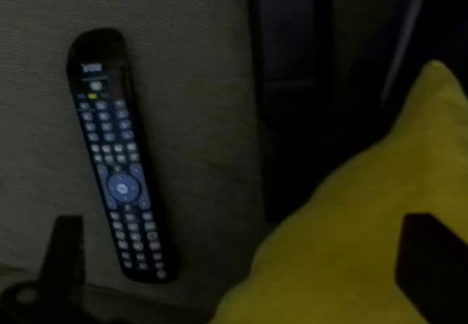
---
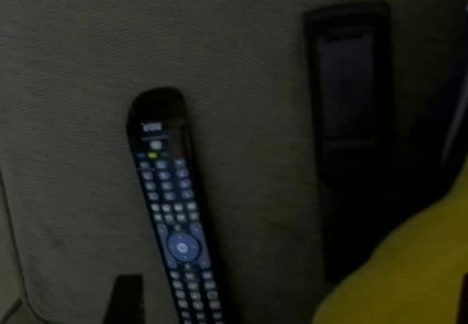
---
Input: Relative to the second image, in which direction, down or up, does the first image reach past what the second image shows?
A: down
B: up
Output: A
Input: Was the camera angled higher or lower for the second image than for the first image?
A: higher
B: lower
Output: A
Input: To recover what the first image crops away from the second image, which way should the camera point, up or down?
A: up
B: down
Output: A
